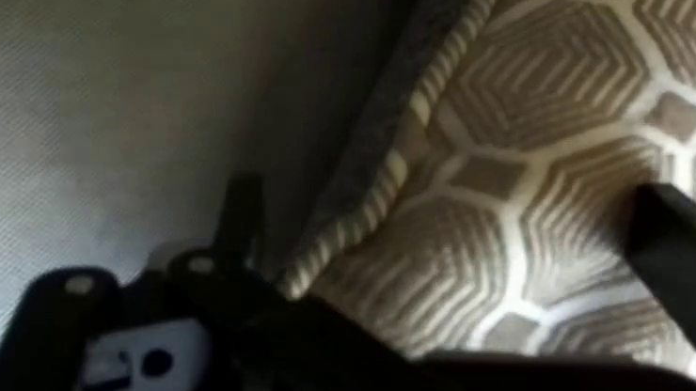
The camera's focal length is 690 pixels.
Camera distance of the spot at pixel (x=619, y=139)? That's 16.2 cm.
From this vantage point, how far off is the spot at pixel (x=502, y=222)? Looks like 15.4 cm.
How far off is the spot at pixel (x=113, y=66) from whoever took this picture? 19.3 cm.
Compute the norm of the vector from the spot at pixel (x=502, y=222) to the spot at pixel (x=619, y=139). Around 3.5 cm.
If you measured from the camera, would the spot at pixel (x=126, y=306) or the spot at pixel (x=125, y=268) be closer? That would be the spot at pixel (x=126, y=306).
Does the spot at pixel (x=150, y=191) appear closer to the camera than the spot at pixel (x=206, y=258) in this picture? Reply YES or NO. NO
